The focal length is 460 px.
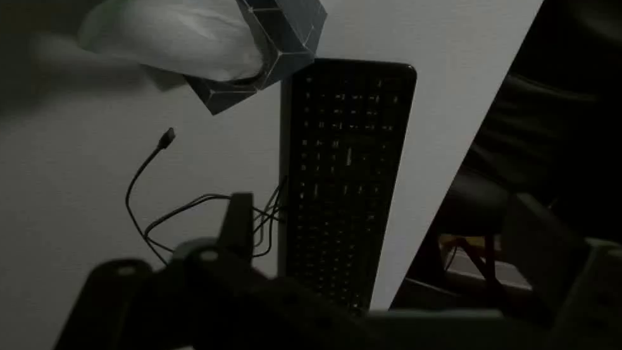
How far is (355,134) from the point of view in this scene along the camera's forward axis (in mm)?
552

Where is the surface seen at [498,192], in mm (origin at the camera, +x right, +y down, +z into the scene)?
(363, 32, 923)

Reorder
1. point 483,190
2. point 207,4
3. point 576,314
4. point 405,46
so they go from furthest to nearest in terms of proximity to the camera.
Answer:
point 483,190 > point 405,46 > point 207,4 > point 576,314

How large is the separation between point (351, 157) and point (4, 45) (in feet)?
1.471

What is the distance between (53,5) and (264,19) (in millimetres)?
296

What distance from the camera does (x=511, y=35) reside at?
482 mm

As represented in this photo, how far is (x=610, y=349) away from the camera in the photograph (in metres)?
0.082

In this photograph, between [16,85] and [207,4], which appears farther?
[16,85]

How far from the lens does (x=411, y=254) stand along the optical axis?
0.691m

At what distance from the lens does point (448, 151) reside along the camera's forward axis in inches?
22.64

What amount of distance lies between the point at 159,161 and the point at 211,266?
1.825ft

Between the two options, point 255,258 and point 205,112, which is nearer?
point 205,112

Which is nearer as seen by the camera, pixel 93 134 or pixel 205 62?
pixel 205 62

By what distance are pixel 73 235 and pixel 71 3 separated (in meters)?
0.402

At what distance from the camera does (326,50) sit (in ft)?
1.674

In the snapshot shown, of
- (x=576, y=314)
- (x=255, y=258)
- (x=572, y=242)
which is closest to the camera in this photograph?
(x=576, y=314)

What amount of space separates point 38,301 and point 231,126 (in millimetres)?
606

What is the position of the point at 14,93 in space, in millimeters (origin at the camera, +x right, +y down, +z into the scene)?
(-391, -108, 589)

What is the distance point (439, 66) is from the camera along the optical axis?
1.671ft

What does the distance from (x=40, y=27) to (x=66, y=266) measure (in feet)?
1.480

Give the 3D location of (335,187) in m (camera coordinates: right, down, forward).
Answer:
(0.030, 0.016, 0.601)

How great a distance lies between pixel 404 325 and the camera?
96 millimetres

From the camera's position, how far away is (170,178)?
0.651m
